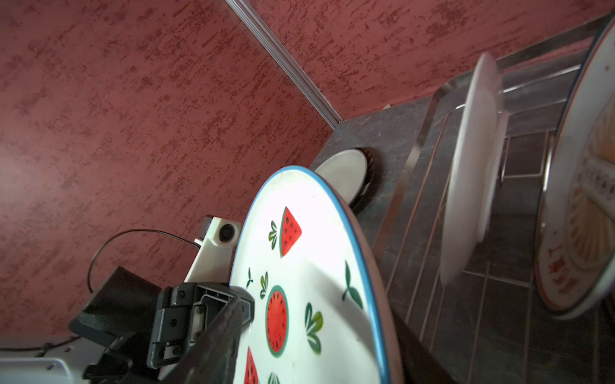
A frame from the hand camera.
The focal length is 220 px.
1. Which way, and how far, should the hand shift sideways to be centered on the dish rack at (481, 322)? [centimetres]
16.8 centimetres right
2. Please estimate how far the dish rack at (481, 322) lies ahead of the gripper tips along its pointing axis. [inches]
2.5 inches
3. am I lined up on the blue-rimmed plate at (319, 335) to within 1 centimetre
no
